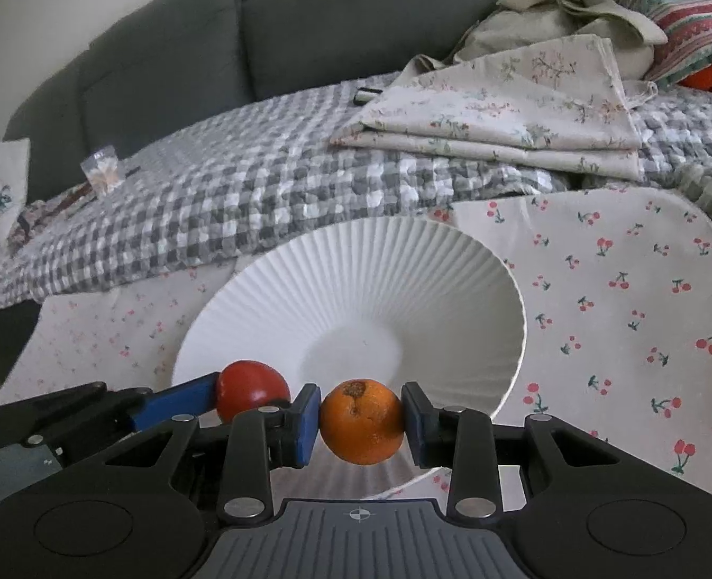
### Using depth, how far is the surface at [246, 369] from the surface at [423, 43]? No need to be exact.
70 centimeters

### is the surface at [113, 537] more distant from the lens than the surface at [161, 212]
Write 1 for yes and 0 for no.
0

### Quick one: depth of the surface at [615, 377]? No need to be exact.
18 centimeters

### In this picture, how far from the camera is the surface at [262, 181]? No need to be exact.
40 centimeters

### Farther one, the surface at [423, 43] or the surface at [597, 432]?
The surface at [423, 43]

### Please tell me the depth of the surface at [246, 369] as seen from the camera. No need to be exact.
19 centimeters

